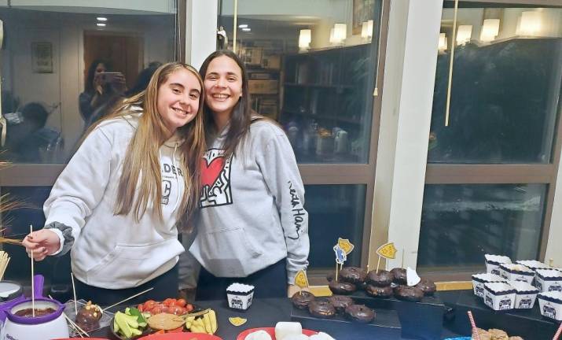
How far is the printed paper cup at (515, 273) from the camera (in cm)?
164.6
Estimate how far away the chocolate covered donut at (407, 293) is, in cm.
142.0
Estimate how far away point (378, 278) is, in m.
1.48
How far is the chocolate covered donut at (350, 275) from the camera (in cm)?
151.5
